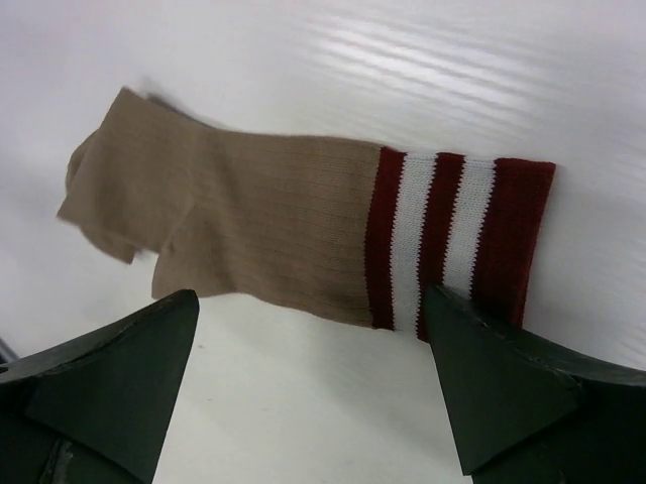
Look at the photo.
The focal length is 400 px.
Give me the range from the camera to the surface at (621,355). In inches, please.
5
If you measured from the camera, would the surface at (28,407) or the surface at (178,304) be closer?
surface at (28,407)
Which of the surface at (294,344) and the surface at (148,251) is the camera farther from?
surface at (148,251)
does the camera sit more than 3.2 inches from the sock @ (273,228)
Yes.
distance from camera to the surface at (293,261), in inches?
7
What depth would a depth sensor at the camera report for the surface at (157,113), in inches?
8
